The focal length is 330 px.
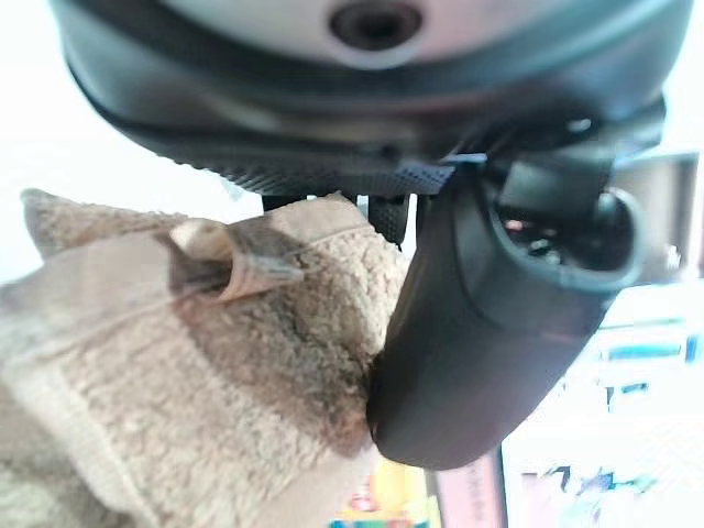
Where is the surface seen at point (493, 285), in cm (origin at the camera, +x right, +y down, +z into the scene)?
(2.1, 0.1, 5.5)

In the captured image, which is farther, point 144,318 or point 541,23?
point 144,318

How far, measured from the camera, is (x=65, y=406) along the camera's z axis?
0.238 ft

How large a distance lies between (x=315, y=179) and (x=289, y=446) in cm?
6.1

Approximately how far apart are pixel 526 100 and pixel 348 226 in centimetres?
5.0

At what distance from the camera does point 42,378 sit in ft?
0.237

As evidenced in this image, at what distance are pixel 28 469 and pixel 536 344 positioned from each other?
0.373 ft

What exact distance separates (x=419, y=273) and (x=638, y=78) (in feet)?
0.149

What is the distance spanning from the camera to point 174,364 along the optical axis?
0.080 meters

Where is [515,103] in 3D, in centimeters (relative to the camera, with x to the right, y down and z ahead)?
(2.2, -2.7, 5.0)

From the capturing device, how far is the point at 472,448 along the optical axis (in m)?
0.076

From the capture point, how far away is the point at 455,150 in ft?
0.197

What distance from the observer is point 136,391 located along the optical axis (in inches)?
3.02

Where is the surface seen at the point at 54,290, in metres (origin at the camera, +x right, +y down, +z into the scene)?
(-0.071, 0.002, 0.075)

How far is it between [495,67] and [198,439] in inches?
3.74

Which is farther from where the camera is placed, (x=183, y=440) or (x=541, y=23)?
(x=183, y=440)

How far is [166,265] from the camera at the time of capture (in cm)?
8.2

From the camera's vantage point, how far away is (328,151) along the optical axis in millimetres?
61

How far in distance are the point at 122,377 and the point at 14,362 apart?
2.3cm

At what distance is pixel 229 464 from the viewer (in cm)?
7.8

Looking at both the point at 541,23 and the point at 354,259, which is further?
the point at 354,259
